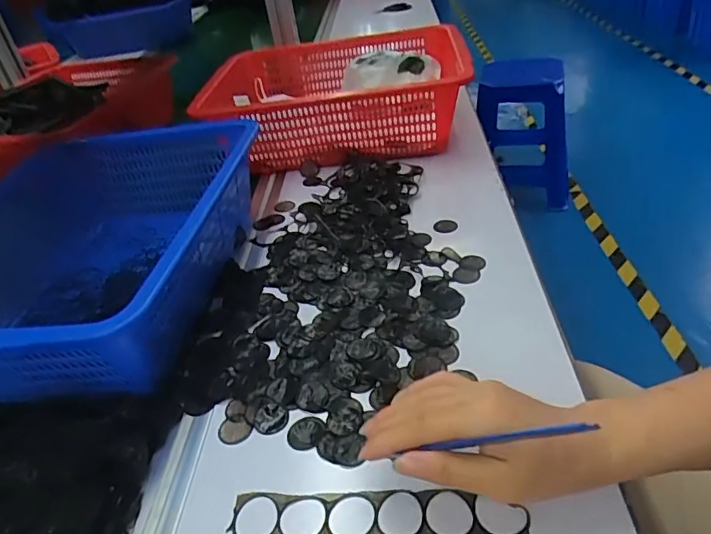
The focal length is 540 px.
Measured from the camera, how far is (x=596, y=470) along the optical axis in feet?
1.003

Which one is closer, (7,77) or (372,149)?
(372,149)

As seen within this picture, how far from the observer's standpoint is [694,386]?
328mm

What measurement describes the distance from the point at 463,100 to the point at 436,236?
1.056ft

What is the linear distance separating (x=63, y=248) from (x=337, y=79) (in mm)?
511

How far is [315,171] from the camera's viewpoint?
2.594 ft

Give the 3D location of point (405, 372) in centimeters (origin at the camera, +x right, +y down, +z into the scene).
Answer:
(4.2, 9.0, 46.1)

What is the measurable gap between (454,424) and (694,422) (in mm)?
138

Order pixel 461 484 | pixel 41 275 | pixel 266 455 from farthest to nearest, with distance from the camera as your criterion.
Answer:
pixel 41 275 > pixel 266 455 > pixel 461 484

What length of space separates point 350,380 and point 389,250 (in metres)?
0.187

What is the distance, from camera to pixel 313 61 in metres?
0.921

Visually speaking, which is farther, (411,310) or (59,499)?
(411,310)

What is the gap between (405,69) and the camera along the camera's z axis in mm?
882

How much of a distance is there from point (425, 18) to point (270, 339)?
54.42 inches

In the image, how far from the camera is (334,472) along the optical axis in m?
0.393

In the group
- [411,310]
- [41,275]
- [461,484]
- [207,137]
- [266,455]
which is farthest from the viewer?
[41,275]

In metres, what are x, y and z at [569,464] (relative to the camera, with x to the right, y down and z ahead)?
(0.119, 0.109, 0.300)

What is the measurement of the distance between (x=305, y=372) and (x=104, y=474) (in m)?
0.170

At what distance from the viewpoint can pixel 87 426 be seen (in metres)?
0.432

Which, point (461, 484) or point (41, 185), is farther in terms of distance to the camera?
point (41, 185)

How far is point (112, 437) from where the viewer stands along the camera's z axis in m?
0.424

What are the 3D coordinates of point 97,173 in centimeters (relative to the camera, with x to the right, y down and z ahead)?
(-33.3, -12.0, 69.9)

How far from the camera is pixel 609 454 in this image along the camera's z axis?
0.304 meters
